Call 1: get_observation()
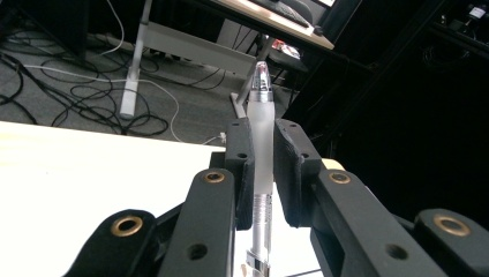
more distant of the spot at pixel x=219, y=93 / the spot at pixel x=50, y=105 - The spot at pixel x=219, y=93.
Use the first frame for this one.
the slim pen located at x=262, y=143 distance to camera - 4.3 inches.
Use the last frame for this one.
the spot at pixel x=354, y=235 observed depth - 2.1 inches.
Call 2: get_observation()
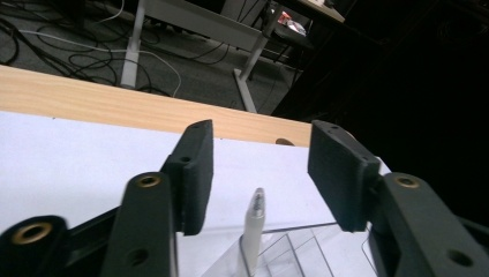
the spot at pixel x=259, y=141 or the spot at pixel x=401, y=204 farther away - The spot at pixel x=259, y=141.
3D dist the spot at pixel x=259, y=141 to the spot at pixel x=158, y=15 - 51.8 inches.
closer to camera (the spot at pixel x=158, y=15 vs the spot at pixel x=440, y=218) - The spot at pixel x=440, y=218.
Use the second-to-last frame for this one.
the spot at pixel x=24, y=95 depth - 45.6 inches.
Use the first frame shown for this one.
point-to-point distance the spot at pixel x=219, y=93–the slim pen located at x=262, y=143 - 73.7 inches.
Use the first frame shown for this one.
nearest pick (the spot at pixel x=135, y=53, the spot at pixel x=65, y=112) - The spot at pixel x=65, y=112.
